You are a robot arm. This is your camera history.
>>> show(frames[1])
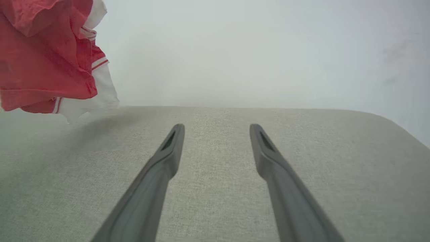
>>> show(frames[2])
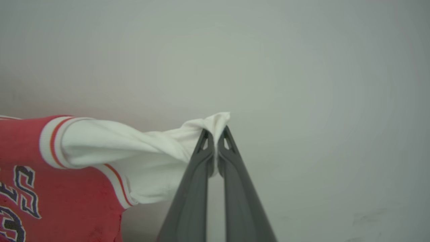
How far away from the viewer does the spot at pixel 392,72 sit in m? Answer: 0.251 meters
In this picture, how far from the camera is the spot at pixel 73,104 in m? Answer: 0.260 meters
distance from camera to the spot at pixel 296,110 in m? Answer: 0.265 meters
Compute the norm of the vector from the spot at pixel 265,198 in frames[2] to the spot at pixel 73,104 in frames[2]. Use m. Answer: 0.395 meters
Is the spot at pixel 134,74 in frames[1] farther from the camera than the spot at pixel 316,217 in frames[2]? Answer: Yes
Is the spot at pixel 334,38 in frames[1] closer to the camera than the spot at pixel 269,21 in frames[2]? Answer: No
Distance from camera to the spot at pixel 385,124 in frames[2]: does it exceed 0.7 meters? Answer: No
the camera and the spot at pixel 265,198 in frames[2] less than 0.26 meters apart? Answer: No
